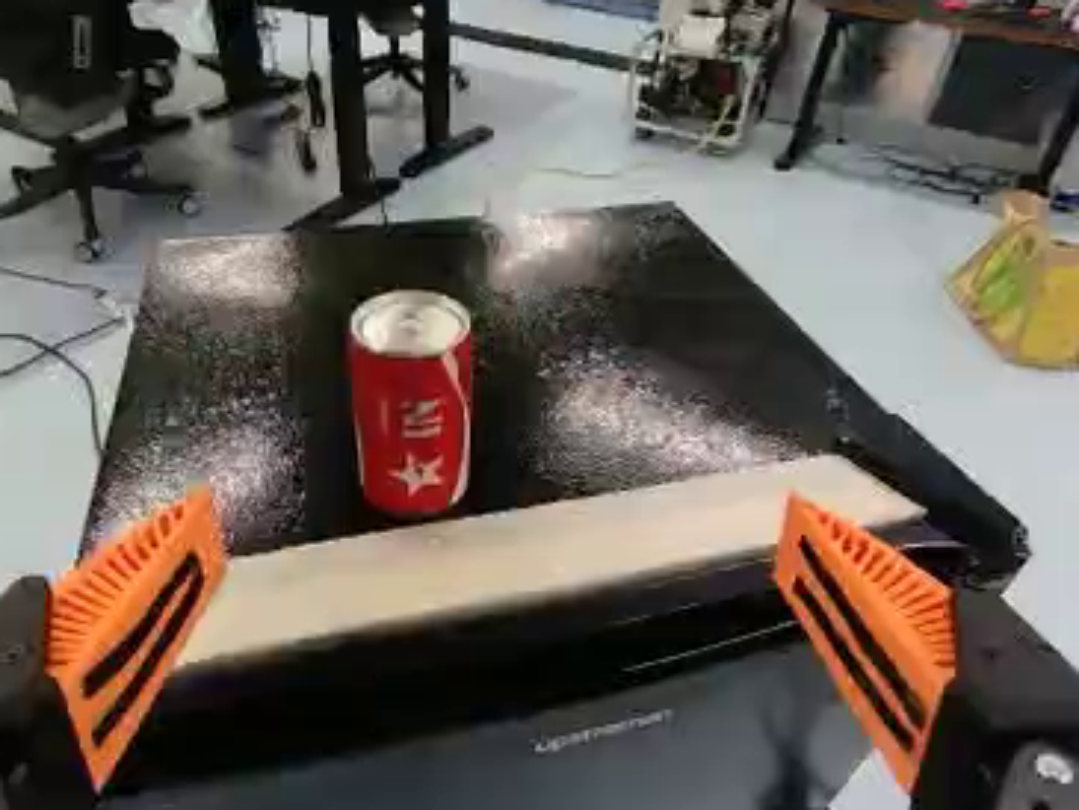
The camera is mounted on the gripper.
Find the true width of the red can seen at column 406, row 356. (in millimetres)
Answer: 54 mm
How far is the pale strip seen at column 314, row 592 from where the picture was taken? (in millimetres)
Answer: 326 mm
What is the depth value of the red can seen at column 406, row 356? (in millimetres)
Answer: 313 mm
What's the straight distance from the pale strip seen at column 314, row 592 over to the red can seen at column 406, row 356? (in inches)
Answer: 4.7 in
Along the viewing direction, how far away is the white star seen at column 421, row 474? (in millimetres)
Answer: 351 mm
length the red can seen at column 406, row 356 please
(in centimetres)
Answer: 11.5 cm
